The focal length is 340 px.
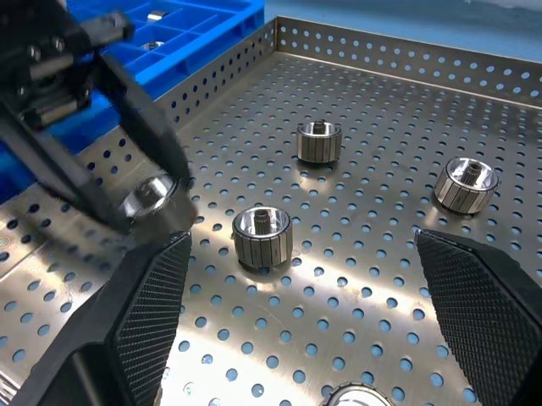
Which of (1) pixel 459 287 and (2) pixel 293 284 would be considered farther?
(2) pixel 293 284

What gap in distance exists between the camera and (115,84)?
0.593 ft

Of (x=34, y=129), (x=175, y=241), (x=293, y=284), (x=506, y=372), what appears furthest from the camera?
(x=293, y=284)

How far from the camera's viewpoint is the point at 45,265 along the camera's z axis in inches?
8.69

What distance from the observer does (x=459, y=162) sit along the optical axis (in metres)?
0.247

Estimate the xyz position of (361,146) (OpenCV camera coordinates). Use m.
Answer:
(0.087, -0.051, 0.305)

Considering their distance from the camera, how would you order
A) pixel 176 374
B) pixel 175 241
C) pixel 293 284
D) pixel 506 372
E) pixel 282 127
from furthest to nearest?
pixel 282 127
pixel 293 284
pixel 176 374
pixel 175 241
pixel 506 372

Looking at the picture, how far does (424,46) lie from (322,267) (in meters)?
0.290

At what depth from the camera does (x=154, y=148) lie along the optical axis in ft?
0.647

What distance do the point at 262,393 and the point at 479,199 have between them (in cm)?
19.5

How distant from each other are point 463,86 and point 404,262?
255mm

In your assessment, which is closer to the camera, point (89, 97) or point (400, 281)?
point (89, 97)

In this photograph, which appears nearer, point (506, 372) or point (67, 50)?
point (506, 372)

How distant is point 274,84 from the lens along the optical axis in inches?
15.29

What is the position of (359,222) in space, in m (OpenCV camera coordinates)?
(0.068, 0.015, 0.244)

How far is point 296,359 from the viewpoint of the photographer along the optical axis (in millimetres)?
179

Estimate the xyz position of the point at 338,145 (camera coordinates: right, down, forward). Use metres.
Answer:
(0.060, -0.048, 0.277)

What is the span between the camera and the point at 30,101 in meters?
0.152

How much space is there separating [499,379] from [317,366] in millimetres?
122

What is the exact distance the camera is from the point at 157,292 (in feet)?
0.245

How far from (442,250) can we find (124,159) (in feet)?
0.832

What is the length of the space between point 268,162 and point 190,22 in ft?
0.866

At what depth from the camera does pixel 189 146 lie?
0.309m
